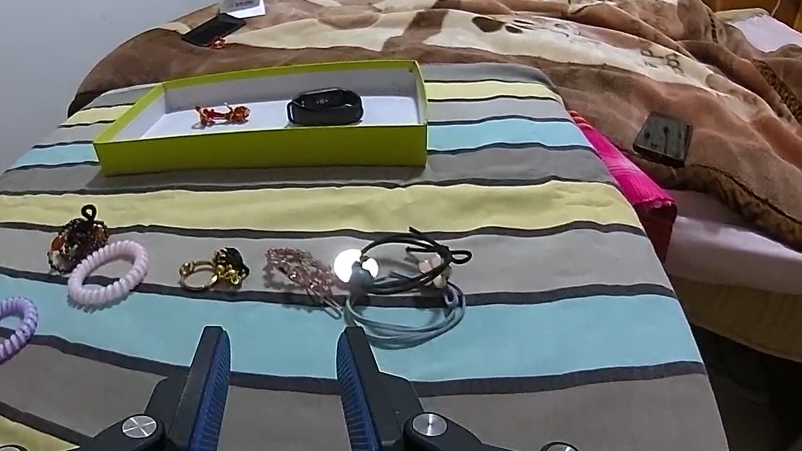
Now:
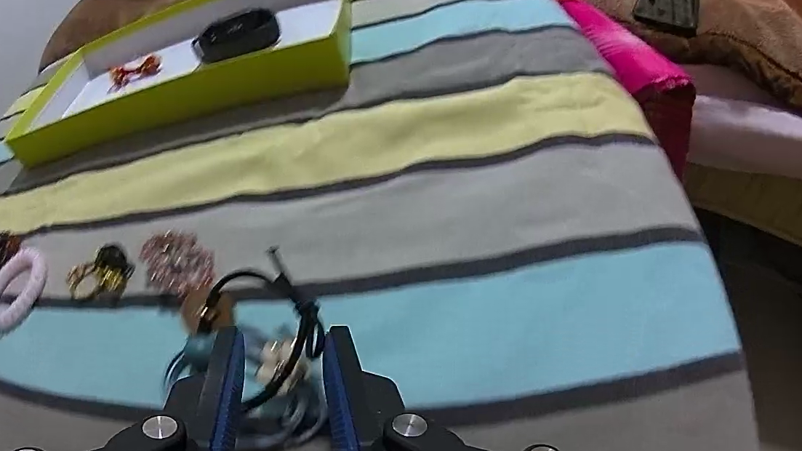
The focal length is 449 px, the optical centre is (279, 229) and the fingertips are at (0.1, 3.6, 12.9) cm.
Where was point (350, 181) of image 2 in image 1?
[437, 233]
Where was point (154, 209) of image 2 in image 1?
[264, 230]
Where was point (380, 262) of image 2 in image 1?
[464, 288]
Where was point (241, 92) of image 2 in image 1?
[327, 154]
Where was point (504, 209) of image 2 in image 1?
[546, 263]
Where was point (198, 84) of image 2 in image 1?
[288, 140]
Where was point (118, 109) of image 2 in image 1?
[208, 143]
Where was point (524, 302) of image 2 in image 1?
[559, 320]
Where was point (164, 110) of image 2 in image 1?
[254, 155]
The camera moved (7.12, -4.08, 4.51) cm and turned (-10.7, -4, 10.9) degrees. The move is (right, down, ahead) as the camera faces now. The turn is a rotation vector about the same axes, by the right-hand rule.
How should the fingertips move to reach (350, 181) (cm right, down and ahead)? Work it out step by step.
Same point in image 1: (437, 233)
Lens distortion: small
With the camera's turn undone = (437, 233) rotated by (10.7, 4, -10.9) degrees = (467, 113)
Disparity in x = 467 - 350 = 117 px
Pixels from centre = 467 - 279 = 188 px
Depth = (focal length * move right - pixels from centre * move ahead) / disparity = (449 * 7.12 - 188 * 4.51) / 117 = (3196.88 - 847.88) / 117 = 2349 / 117 = 20.1 cm
Right of the camera = (x - centre x) * depth / focal length = (350 - 279) * 20.1 / 449 = 3.2 cm
Down from the camera = (y - centre y) * depth / focal length = (181 - 229) * 20.1 / 449 = -2.1 cm
From the fingertips = (right, down, depth) - fingertips = (3.2, -2.1, 20.1) - (0.1, 3.6, 12.9) = (3.1, -5.7, 7.2) cm
Between the fingers? no
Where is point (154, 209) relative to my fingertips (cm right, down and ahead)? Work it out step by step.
Same point in image 1: (264, 230)
Lens distortion: small
With the camera's turn undone = (264, 230) rotated by (10.7, 4, -10.9) degrees = (288, 146)
Disparity in x = 288 - 154 = 134 px
Pixels from centre = 288 - 279 = 9 px
Depth = (focal length * move right - pixels from centre * move ahead) / disparity = (449 * 7.12 - 9 * 4.51) / 134 = (3196.88 - 40.59) / 134 = 3156.29 / 134 = 23.6 cm
Right of the camera: about -6.8 cm
Down from the camera: about -1.1 cm
From the fingertips = (right, down, depth) - fingertips = (-6.8, -1.1, 23.6) - (0.1, 3.6, 12.9) = (-6.9, -4.7, 10.7) cm
Between the fingers? no
